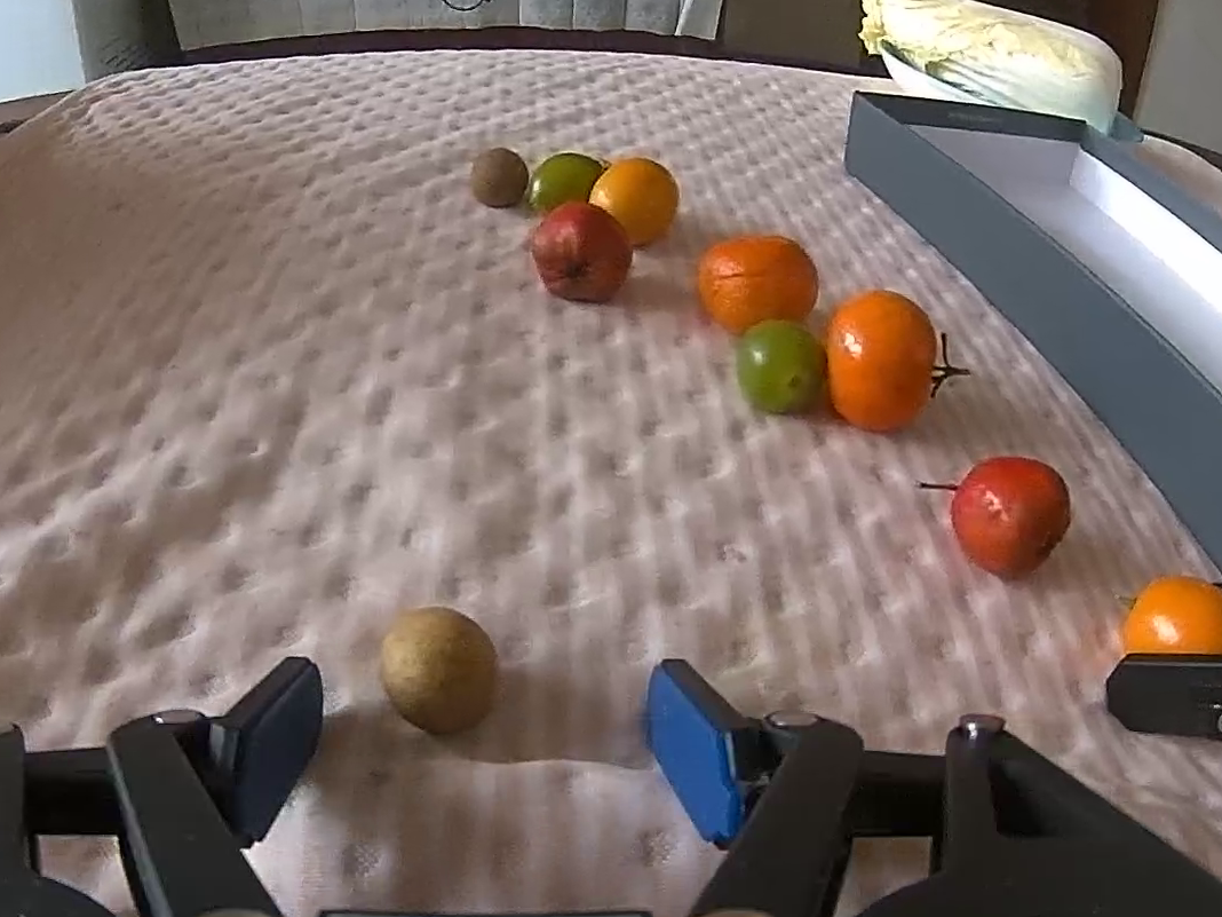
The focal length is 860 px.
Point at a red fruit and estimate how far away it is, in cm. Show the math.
Location: (580, 247)
Endpoints: (531, 251), (632, 251)
Apparent span = 632 - 531 = 101 px
Real span: about 3.4 cm
Distance from the camera = focal length * real span / apparent span = 860 * 3.4 / 101 = 29.0 cm
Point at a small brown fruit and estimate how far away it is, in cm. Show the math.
Location: (434, 656)
Endpoints: (438, 607), (438, 734)
Apparent span = 734 - 607 = 127 px
Real span: about 2.5 cm
Distance from the camera = focal length * real span / apparent span = 860 * 2.5 / 127 = 16.9 cm
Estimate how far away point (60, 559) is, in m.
0.19
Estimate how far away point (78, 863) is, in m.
0.14
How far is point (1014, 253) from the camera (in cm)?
27.1
